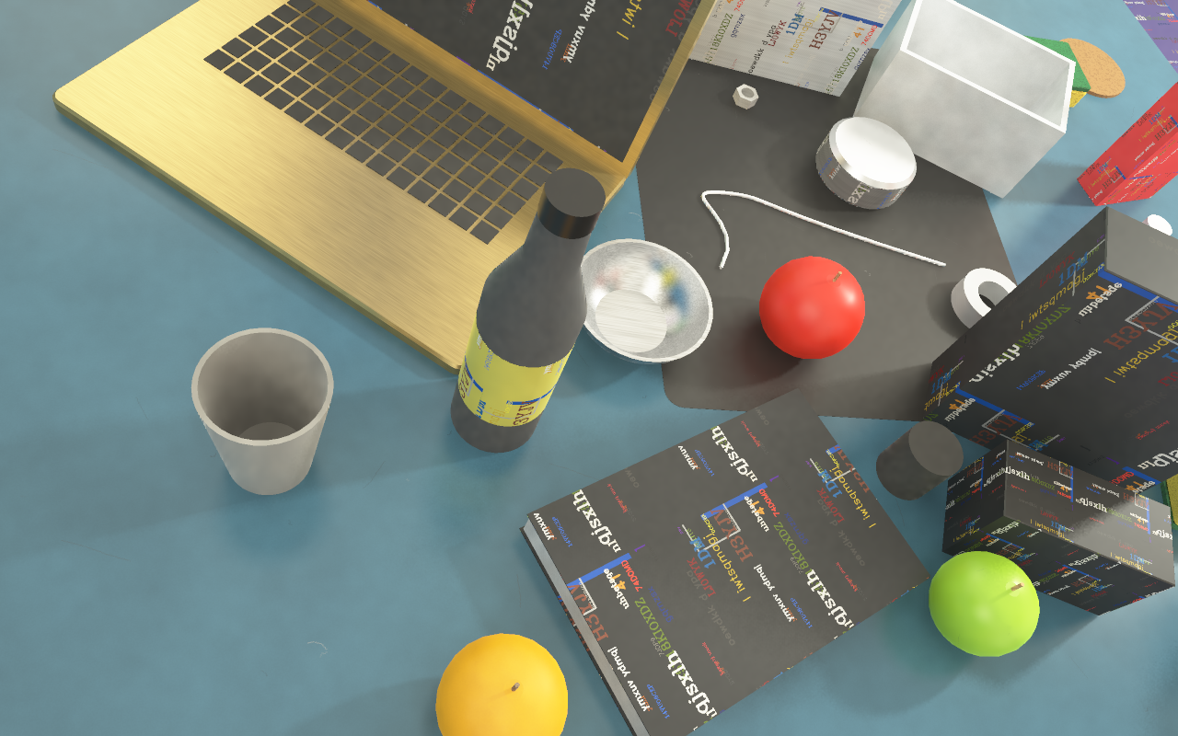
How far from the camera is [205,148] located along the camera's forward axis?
0.669m

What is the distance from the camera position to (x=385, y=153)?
70.7 cm

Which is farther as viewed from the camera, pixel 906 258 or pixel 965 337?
pixel 906 258

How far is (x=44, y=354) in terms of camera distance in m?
0.575

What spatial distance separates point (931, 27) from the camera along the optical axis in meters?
0.899

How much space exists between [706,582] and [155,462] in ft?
1.132

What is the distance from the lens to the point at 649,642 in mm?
554

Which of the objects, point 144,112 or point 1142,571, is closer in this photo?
point 1142,571

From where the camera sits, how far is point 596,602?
55.8 cm

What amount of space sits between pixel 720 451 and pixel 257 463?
299 millimetres

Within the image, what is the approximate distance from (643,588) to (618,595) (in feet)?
0.056

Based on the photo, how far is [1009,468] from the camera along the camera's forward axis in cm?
63.0

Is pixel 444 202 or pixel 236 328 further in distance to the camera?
pixel 444 202

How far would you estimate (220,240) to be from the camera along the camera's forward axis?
64.7 cm

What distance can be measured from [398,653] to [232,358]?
194mm

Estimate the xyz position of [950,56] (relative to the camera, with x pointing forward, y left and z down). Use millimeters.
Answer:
(914, -356, -307)

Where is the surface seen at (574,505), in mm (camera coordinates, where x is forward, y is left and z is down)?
(586, 9, 87)
